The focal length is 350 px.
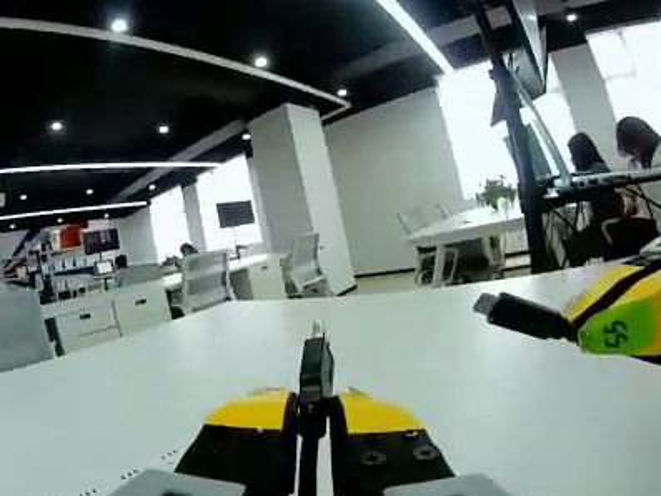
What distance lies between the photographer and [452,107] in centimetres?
442.6

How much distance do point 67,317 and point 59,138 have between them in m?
3.467

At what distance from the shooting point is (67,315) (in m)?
1.604

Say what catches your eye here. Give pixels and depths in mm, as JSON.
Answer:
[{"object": "broad white desk", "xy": [47, 446], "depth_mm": 236}]

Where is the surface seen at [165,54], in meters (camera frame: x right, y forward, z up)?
(-1.637, 2.840, 1.926)

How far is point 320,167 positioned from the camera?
453.7 centimetres

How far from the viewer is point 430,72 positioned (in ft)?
14.207

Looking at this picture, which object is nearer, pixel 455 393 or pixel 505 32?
pixel 455 393

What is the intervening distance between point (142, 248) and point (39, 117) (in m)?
2.827

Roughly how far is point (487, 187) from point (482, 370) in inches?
108.87

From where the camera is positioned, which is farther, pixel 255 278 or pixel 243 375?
pixel 255 278

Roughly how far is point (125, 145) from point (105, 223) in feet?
4.985

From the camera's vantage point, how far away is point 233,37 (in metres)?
2.918

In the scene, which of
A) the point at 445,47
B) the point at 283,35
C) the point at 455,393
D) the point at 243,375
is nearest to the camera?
the point at 455,393

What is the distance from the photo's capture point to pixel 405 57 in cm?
379.5

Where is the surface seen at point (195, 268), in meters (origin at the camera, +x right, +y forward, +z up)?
(-0.966, 2.399, -0.160)

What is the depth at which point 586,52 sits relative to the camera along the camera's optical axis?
310.0cm

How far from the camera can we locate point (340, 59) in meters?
3.851
